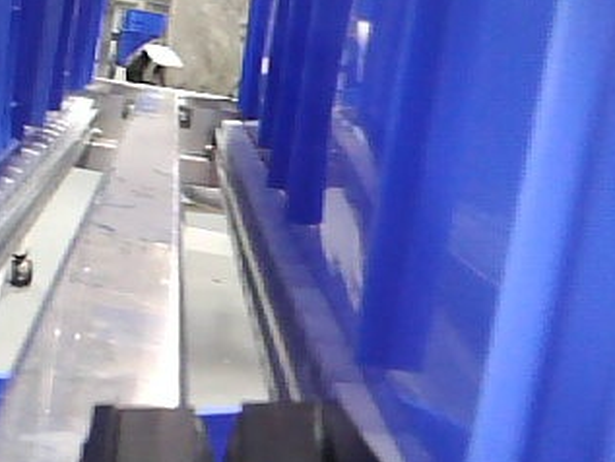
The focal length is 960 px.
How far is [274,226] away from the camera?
0.516 m

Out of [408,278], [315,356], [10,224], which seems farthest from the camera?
[10,224]

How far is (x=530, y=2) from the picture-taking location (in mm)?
200

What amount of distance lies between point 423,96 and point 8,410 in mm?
131

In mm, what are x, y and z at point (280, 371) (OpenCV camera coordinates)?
(-11, 55, 377)

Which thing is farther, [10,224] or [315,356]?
[10,224]

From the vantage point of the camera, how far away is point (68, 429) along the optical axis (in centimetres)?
20.6

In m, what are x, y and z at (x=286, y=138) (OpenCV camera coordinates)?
(-0.012, -0.051, 0.535)

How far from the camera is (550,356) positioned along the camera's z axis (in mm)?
171

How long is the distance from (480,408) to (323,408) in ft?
0.248

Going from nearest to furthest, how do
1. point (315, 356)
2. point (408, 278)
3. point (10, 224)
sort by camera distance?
point (408, 278)
point (315, 356)
point (10, 224)

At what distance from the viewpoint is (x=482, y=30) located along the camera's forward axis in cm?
22.5

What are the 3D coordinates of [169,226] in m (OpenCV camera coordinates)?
(-0.053, -0.002, 0.367)

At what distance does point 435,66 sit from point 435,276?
0.179 ft

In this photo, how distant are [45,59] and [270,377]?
271mm

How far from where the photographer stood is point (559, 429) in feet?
0.558

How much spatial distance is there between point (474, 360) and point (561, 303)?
0.052m

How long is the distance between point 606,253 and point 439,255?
85 mm

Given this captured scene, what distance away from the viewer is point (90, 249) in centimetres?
32.2

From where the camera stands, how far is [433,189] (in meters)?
0.250

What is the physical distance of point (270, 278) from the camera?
44.8 centimetres
